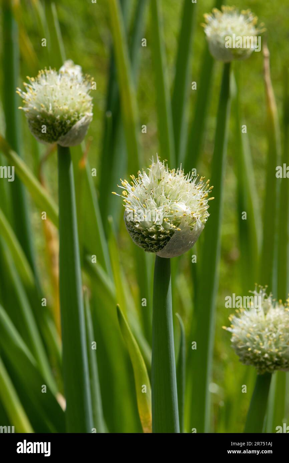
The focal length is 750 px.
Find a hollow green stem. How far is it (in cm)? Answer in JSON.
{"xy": [209, 271], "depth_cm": 49.2}
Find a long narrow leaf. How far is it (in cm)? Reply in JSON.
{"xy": [138, 374], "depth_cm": 39.9}
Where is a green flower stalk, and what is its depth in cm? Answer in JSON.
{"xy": [67, 130], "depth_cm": 38.9}
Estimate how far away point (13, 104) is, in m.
0.58
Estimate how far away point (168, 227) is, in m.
0.32
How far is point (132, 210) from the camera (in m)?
0.33
